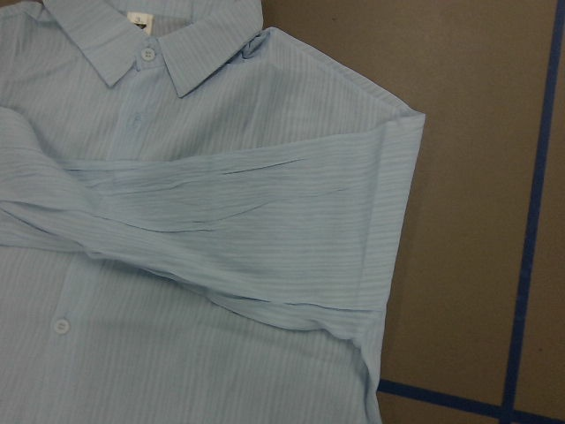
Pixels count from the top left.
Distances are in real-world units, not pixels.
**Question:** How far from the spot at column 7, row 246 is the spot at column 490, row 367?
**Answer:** 42.0cm

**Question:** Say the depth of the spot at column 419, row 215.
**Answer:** 36.2cm

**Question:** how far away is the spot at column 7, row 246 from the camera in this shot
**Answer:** 34.8cm

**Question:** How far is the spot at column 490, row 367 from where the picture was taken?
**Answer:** 33.8cm

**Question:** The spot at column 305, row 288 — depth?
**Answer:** 34.5cm

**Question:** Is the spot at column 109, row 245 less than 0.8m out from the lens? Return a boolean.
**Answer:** true

